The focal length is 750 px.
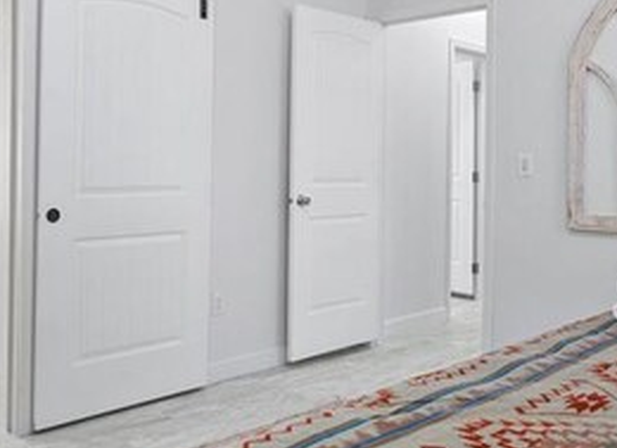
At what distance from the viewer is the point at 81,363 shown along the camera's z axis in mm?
3218

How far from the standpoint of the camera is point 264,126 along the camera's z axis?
4.02 m

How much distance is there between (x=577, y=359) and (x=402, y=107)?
136 inches

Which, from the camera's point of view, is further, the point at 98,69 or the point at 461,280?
the point at 461,280

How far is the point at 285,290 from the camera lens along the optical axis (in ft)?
13.8

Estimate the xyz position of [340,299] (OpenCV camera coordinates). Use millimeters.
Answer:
(172, 424, 4411)

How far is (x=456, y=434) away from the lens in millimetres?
1236

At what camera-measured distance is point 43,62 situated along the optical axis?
2981 millimetres

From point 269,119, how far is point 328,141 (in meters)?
0.40

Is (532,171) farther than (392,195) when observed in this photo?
No

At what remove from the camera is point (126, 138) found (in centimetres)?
331

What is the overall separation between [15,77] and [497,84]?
2482 millimetres

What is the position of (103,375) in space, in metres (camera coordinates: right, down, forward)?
(-0.90, 0.65, 3.30)

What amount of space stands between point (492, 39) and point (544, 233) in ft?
3.51

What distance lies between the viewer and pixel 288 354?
418 cm

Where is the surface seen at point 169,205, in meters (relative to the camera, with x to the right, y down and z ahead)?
(-0.66, -0.10, 3.51)

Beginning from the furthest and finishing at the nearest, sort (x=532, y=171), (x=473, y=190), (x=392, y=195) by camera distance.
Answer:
1. (x=473, y=190)
2. (x=392, y=195)
3. (x=532, y=171)

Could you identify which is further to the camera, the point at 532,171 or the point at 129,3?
the point at 532,171

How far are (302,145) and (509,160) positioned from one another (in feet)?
3.62

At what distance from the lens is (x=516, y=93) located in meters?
4.05

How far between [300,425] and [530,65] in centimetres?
319

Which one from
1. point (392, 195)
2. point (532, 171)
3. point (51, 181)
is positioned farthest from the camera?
point (392, 195)

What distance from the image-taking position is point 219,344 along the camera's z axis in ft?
12.8
